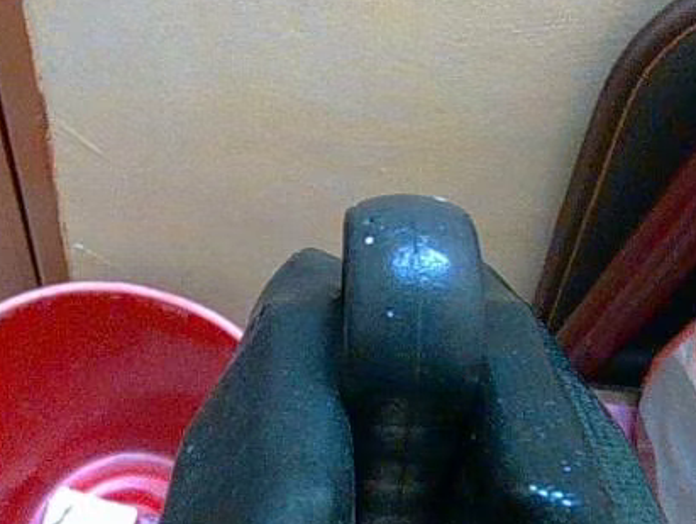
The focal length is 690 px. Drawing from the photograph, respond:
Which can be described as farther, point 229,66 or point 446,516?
point 229,66

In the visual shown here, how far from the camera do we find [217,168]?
609 millimetres

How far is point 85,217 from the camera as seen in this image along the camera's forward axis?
0.66 metres

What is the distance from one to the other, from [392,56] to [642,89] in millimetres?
181

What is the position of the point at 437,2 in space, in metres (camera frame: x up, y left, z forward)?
(0.186, -0.064, 0.489)

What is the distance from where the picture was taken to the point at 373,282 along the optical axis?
0.07 metres

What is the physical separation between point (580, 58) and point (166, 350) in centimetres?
46.8

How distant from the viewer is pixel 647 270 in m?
0.52

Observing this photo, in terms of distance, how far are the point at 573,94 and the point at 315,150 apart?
0.21m

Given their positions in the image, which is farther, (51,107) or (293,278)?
(51,107)

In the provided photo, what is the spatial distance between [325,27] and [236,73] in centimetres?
8.2

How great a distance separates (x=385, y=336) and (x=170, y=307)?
24.30 inches

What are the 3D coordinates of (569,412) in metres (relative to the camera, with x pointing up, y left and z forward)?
(-0.014, -0.021, 0.065)

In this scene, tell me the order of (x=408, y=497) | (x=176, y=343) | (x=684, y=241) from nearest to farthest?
(x=408, y=497) < (x=684, y=241) < (x=176, y=343)

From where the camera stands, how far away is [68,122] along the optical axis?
57.2 centimetres

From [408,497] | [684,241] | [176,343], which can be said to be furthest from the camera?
[176,343]

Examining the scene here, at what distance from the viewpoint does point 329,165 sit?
60.3 centimetres

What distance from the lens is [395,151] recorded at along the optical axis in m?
0.59

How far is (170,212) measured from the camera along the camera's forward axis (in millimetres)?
651

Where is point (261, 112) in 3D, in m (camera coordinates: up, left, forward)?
(0.123, 0.072, 0.562)

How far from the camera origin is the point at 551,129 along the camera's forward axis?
1.896 ft

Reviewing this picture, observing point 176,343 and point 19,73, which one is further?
point 176,343

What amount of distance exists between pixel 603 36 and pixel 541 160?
0.12 m
